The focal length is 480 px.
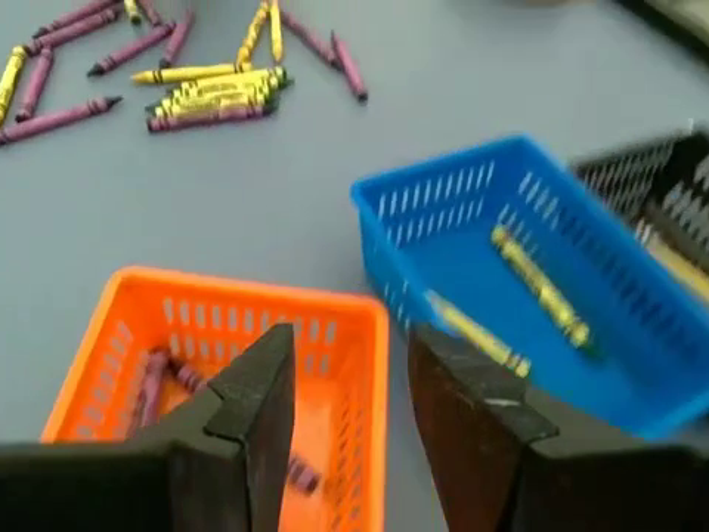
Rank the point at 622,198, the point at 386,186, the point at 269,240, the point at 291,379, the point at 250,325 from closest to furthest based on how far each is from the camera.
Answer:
the point at 291,379 < the point at 250,325 < the point at 386,186 < the point at 269,240 < the point at 622,198

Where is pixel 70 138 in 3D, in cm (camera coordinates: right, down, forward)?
(-18.9, -8.5, 30.2)

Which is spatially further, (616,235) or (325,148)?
(325,148)

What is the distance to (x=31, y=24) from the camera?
369 mm

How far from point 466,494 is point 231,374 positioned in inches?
1.70

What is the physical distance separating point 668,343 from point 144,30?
1.369 ft

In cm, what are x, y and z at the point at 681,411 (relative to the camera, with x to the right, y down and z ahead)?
(12.0, 5.3, 18.7)

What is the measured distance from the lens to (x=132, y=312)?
0.631 ft

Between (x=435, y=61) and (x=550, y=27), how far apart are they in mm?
131

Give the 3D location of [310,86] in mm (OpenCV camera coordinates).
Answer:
(-33, -135, 360)

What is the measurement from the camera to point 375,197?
23.9 centimetres

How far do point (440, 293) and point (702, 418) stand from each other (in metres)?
0.137

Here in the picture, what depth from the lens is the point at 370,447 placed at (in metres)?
0.168

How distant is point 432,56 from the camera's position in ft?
1.311

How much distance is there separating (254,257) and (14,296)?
0.127 meters

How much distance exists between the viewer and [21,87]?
12.72 inches

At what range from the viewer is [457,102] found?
14.51 inches

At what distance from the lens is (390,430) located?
0.223 metres

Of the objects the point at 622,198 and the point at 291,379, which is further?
the point at 622,198

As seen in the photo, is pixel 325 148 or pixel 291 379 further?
pixel 325 148

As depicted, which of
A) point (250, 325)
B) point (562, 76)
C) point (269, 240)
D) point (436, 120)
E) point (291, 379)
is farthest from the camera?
point (562, 76)

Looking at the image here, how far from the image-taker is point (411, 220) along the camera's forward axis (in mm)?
267

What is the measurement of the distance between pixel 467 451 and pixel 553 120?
13.62 inches
